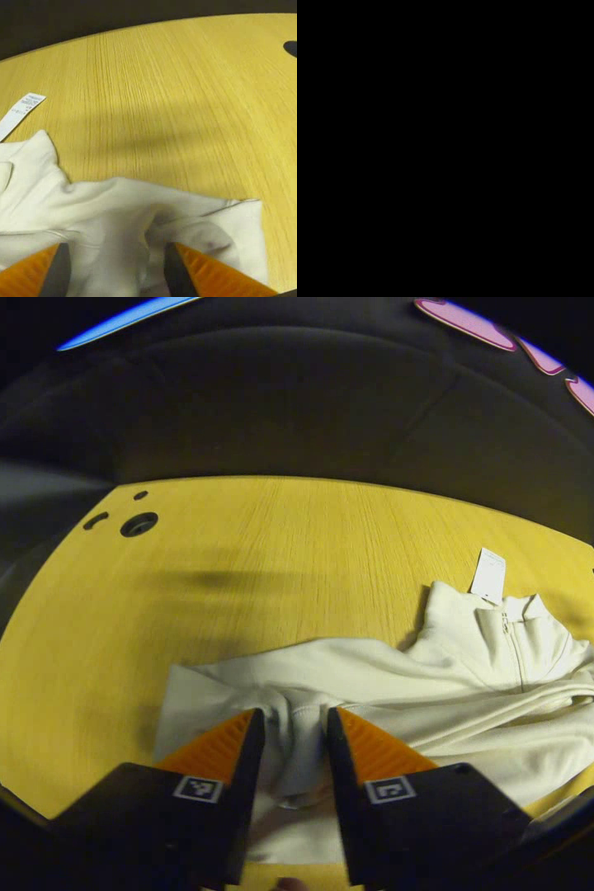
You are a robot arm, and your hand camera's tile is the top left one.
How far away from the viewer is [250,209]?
171 millimetres

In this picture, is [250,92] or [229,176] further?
[250,92]

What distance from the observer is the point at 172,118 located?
0.26m

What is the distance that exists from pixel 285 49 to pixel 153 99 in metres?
0.23

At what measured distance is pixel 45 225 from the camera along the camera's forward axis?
187mm

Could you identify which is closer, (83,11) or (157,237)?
(157,237)

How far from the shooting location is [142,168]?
22.7 centimetres

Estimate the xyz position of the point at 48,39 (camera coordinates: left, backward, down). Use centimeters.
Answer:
(16.8, -38.2, -21.5)

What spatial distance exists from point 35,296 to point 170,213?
0.12 m

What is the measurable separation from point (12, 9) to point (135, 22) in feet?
0.67

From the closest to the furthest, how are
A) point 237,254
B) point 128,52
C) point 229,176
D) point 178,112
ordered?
1. point 237,254
2. point 229,176
3. point 178,112
4. point 128,52

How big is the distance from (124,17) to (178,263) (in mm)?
403

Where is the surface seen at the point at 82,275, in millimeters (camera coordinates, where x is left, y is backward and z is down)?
(43, -156, 102)

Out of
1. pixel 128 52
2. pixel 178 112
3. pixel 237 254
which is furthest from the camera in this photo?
pixel 128 52

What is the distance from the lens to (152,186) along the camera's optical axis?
200 millimetres

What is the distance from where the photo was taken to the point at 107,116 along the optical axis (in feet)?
0.89

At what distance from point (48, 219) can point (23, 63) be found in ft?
1.04

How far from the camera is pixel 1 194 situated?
207 mm

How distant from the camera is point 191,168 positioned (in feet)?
0.73

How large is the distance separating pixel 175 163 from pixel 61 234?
0.385ft

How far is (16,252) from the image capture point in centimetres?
16.6

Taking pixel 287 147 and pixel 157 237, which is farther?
pixel 287 147

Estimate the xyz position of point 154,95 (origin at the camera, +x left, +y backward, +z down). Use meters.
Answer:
(-0.008, -0.281, -0.066)
